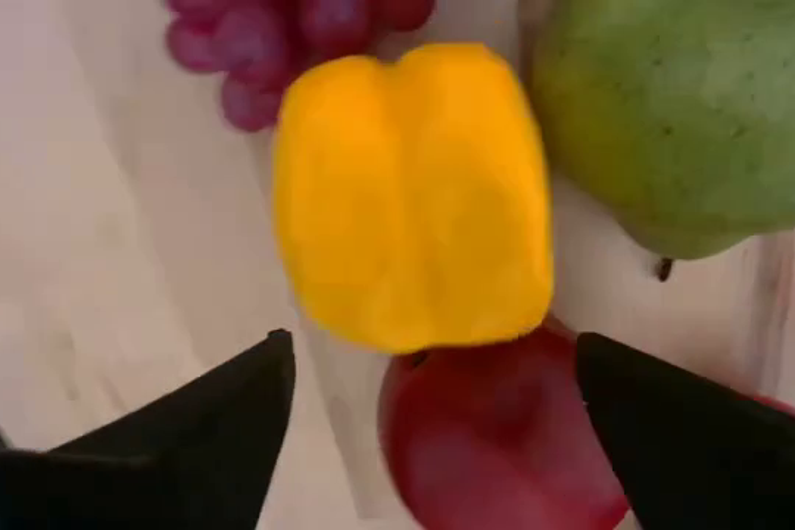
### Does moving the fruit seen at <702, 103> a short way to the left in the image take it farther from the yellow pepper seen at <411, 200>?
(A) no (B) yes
A

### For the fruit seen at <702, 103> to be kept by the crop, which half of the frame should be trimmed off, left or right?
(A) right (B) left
B

